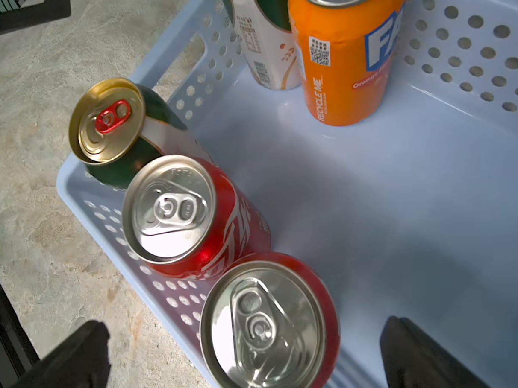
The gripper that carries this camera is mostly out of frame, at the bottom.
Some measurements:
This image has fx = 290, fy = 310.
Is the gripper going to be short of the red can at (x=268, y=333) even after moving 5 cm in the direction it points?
No.

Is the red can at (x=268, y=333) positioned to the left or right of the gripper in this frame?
Pretty sure it's right.

